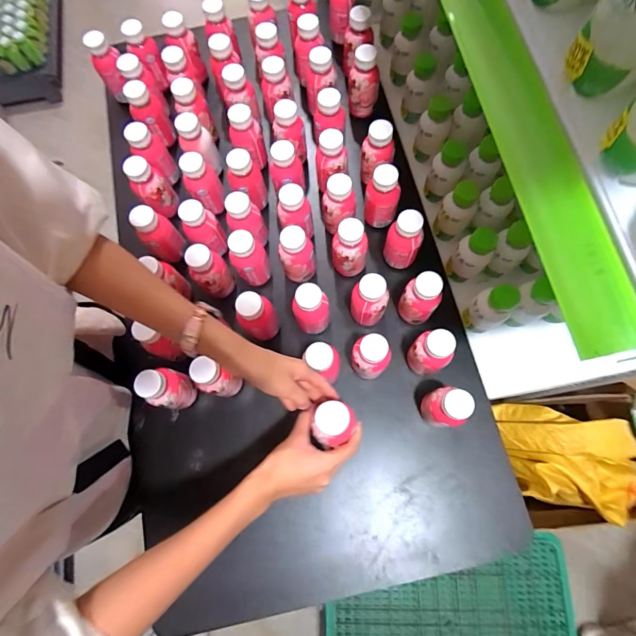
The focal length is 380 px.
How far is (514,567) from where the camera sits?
940mm

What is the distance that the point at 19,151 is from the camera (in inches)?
12.92

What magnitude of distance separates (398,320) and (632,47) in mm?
457

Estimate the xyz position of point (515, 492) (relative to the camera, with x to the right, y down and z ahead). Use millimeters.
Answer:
(303, 269, 569)

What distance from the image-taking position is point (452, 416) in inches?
19.98

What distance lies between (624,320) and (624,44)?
0.205 metres

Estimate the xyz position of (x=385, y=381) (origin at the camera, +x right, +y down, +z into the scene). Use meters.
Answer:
(0.119, 0.111, 0.657)

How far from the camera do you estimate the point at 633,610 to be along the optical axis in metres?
1.175

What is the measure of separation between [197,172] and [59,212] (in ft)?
1.069

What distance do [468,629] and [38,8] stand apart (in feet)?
9.820

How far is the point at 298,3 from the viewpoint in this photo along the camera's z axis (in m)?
0.776

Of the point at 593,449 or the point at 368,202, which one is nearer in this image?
the point at 368,202

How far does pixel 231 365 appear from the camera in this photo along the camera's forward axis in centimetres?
42.1

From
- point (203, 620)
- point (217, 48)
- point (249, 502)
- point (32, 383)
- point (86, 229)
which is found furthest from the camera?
point (217, 48)

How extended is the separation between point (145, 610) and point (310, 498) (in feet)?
0.983

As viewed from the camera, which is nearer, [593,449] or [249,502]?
[249,502]

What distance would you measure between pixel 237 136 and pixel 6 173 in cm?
44.8

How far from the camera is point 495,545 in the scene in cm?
55.1

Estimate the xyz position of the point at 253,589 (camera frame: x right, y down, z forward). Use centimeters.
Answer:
(-10.1, 42.4, 57.9)

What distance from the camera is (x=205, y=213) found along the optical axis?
636mm

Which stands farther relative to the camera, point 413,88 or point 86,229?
point 413,88

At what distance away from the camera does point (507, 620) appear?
0.904 meters

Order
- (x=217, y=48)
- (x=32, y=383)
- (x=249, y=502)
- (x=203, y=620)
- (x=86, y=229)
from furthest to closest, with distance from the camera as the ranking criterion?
(x=217, y=48), (x=203, y=620), (x=249, y=502), (x=86, y=229), (x=32, y=383)
